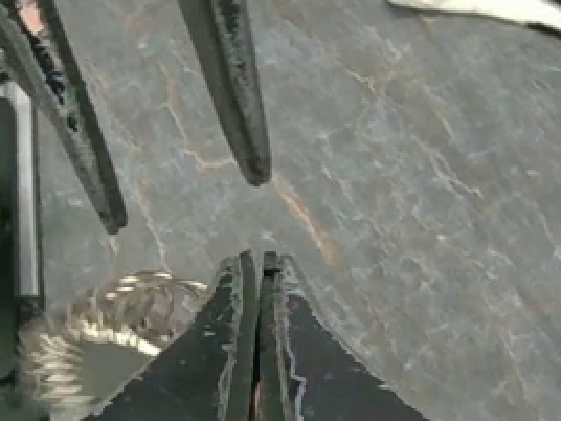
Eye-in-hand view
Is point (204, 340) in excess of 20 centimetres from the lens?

no

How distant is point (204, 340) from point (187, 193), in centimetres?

44.5 centimetres

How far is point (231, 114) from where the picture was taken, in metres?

0.166 metres

